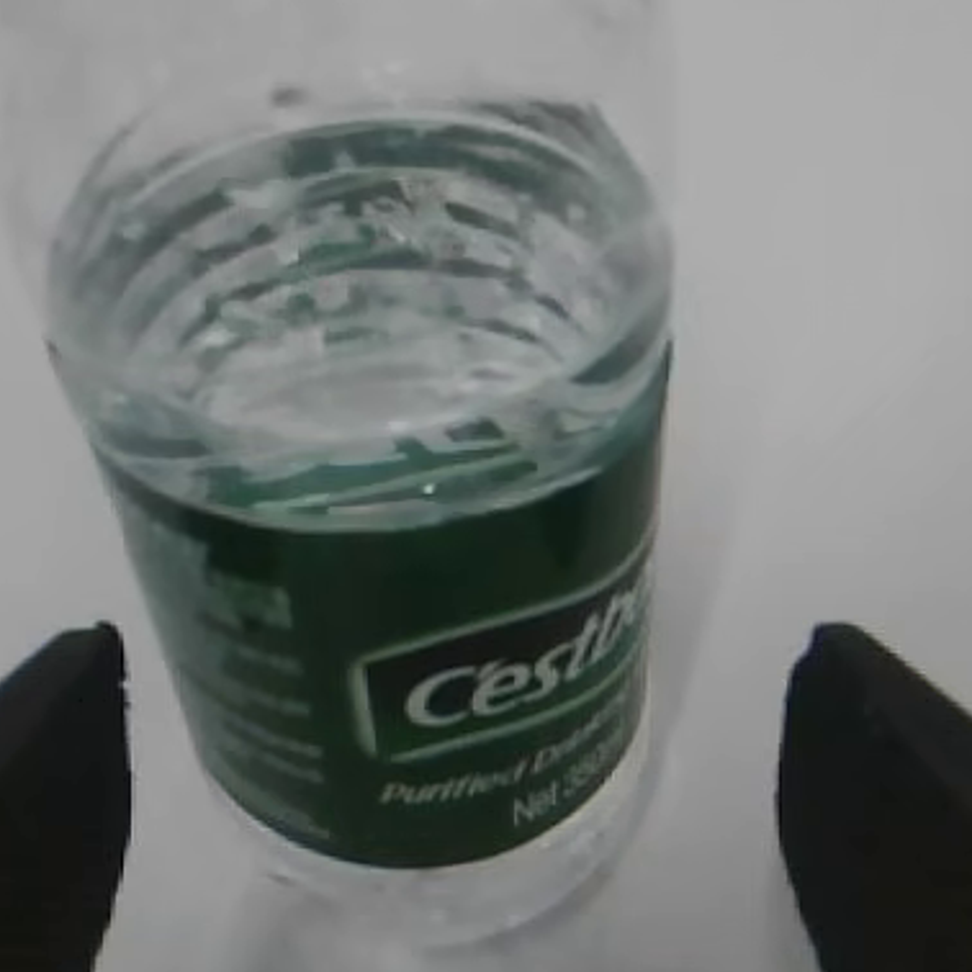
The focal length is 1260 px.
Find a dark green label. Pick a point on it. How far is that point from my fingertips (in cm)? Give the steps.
Where the fingertips would meet: pixel (446, 673), depth ≈ 12.1 cm
Dark green label: pixel (410, 698), depth ≈ 11.9 cm
Ahead = object depth - fingertip depth = 11.9 - 12.1 = -0.2 cm
Right of the fingertips ≈ -0.3 cm
Down from the fingertips ≈ 0.2 cm
Straight-line distance = √(ahead² + right² + down²) = √((-0.2)² + (-0.3)² + 0.2²) = 0.4 cm
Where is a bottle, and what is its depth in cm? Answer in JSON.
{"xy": [312, 453], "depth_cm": 10.5}
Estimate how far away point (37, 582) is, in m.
0.213
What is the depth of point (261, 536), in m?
0.107
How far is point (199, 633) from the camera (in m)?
0.123
